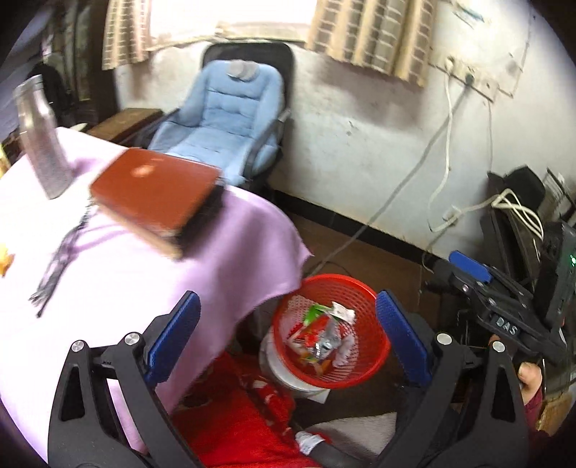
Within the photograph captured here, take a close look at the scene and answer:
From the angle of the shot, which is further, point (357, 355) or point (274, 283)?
point (357, 355)

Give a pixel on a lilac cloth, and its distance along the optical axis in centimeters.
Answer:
[119, 288], 13.7 centimeters

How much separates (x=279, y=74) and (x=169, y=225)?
789mm

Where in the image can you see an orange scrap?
(5,261)

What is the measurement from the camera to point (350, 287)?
39.2cm

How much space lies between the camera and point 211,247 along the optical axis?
17.4 cm

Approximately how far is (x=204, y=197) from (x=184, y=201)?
0.050 ft

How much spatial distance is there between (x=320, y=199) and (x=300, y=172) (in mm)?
164

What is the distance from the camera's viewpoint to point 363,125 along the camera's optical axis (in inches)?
29.47

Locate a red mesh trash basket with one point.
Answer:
[364, 299]

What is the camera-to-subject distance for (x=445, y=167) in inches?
27.13

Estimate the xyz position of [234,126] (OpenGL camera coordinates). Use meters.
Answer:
(-0.224, 0.436, -0.833)

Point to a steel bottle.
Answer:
(41, 140)

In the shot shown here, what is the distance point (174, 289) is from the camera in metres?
0.146

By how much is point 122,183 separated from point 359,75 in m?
0.798

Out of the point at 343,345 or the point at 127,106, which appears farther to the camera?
the point at 127,106

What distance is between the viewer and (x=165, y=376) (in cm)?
6.4

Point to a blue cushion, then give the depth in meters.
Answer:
(223,119), 0.828 meters

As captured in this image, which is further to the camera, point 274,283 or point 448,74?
point 448,74

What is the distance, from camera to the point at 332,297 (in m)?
0.420

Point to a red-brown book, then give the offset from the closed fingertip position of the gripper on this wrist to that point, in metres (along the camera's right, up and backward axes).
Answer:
(155,194), offset (-0.104, 0.064, -0.019)

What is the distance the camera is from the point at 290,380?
16.13 inches

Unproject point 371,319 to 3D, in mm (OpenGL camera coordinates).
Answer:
(158, -167, -380)
